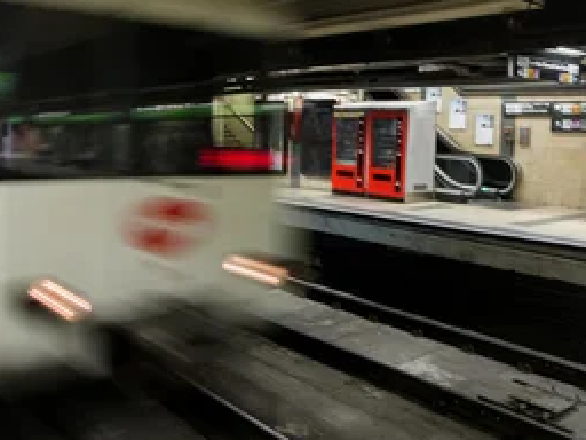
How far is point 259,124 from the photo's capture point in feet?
14.7

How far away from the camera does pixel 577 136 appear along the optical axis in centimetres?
1293

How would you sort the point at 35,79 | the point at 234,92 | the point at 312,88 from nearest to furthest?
the point at 35,79 < the point at 234,92 < the point at 312,88

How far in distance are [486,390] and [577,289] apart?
3329 millimetres

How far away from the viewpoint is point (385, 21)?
6611 mm

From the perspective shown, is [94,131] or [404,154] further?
[404,154]

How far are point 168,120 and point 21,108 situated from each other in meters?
0.83

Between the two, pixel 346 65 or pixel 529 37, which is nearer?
pixel 529 37

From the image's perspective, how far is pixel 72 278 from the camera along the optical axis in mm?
3858

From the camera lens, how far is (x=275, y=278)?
14.5 feet

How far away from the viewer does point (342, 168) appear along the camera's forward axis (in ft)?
50.7

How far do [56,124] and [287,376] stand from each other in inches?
128

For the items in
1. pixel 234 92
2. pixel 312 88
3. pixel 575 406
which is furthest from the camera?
pixel 312 88

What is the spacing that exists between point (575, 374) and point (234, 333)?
3477 mm

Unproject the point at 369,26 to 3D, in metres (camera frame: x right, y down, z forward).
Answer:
(0.89, -2.21, 7.04)

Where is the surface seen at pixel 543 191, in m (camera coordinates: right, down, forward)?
(5.71, -0.65, 13.80)

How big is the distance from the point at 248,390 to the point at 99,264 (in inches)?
83.6

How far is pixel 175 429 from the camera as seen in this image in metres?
4.67

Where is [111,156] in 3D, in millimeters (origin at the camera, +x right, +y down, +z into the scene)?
(-1036, -385, 3908)

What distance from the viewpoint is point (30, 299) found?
3.72 meters

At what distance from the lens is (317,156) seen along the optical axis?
1928cm

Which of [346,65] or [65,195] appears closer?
[65,195]

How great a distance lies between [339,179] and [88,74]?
39.2 ft
